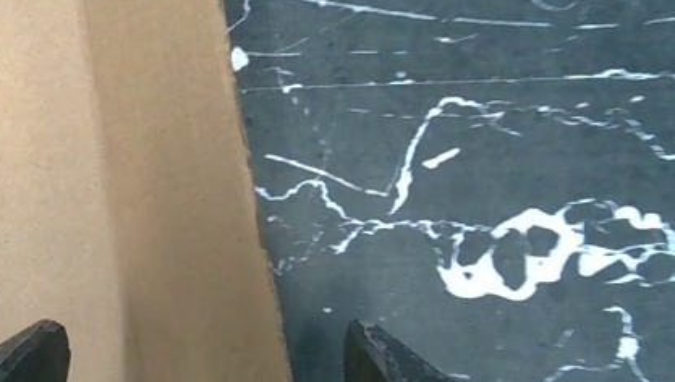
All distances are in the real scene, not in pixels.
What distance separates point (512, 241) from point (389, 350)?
0.334ft

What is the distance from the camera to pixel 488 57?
216 millimetres

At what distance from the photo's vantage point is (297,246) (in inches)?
7.80

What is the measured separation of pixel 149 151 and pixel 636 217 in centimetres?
14.3

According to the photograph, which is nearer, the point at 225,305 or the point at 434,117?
the point at 225,305

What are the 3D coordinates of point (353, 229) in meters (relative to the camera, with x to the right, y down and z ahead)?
(0.004, 0.011, 0.202)

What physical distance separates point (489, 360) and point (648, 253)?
57 mm

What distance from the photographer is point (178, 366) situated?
0.19m

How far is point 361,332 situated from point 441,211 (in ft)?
0.28

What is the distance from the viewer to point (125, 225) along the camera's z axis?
7.44 inches

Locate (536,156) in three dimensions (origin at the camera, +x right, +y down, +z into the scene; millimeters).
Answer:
(57, -10, 216)

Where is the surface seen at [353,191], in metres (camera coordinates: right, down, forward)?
(0.004, 0.001, 0.203)

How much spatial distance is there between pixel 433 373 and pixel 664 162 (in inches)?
5.75

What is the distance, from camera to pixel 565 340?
211 mm

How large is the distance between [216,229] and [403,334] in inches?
2.41

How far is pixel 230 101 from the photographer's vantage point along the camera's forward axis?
0.20 metres

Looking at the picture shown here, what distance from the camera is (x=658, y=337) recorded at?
21.7 cm

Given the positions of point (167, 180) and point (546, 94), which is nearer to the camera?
point (167, 180)

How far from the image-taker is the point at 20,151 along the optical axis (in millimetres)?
186

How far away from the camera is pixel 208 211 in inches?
7.62
